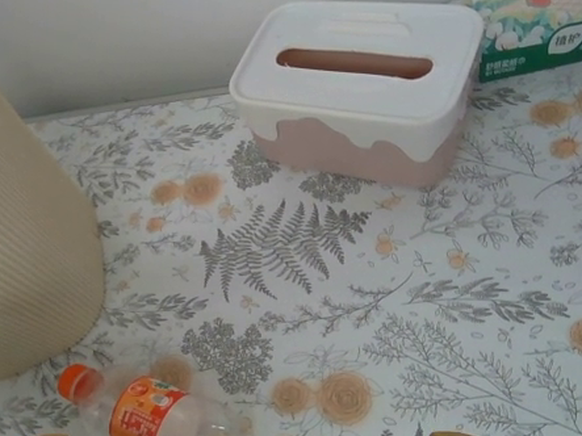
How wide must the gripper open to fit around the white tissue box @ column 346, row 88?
0.192 m.
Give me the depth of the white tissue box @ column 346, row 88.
0.408 m.
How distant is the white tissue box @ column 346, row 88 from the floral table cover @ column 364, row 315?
0.180 m.
